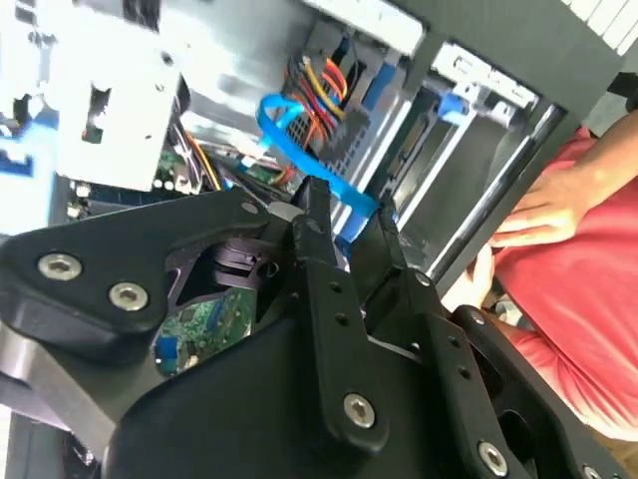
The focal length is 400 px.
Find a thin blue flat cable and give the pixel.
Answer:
(300, 151)

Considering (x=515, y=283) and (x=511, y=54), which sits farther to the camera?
(x=515, y=283)

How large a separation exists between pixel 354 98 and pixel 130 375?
22.1 cm

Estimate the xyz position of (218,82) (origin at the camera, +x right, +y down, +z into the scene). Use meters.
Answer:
(-0.076, -0.121, 0.306)

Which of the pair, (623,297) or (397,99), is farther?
(623,297)

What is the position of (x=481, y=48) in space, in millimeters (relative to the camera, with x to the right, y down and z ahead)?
(73, -83, 173)

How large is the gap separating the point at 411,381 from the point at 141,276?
0.058 m

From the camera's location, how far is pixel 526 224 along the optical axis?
1.593 feet

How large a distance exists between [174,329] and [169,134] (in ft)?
0.861

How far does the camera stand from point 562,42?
0.189 meters

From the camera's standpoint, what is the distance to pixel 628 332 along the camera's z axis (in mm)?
633

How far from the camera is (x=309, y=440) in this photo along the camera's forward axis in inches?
2.37

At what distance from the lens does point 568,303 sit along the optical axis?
69.8 centimetres

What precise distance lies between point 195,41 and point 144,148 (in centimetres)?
16.9

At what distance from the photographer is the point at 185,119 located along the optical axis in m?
0.315

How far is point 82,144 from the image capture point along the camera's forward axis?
143mm

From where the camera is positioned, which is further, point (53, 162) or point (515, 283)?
point (515, 283)

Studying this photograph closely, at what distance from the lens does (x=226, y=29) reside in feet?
0.935
